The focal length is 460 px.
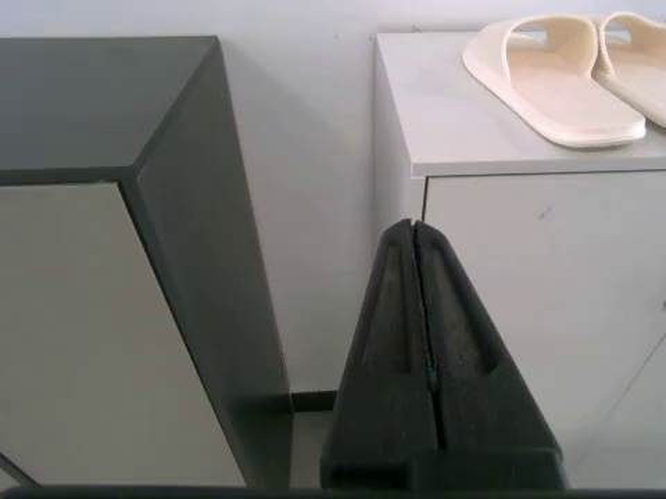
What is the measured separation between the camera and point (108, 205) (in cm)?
41.0

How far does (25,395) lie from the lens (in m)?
0.548

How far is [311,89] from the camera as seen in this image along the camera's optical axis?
64.9cm

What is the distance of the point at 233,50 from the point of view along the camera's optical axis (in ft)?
2.012

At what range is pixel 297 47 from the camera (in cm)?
61.5

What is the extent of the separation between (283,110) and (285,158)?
0.254 feet

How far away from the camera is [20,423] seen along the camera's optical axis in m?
0.579

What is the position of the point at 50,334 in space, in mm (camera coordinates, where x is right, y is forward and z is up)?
(-290, 495, -88)

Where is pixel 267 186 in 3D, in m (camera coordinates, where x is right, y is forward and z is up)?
(-0.103, 0.740, 0.101)

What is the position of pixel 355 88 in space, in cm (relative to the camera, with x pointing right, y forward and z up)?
(3.5, 65.6, 23.3)

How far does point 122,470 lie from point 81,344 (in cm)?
28.4

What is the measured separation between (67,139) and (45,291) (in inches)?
5.85

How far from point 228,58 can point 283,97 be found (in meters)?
0.086

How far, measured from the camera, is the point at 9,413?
1.855 ft

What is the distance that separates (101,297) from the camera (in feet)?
1.543

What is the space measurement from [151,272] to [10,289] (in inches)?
4.99

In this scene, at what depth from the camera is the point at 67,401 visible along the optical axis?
56.3cm

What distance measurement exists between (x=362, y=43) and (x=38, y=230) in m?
0.446
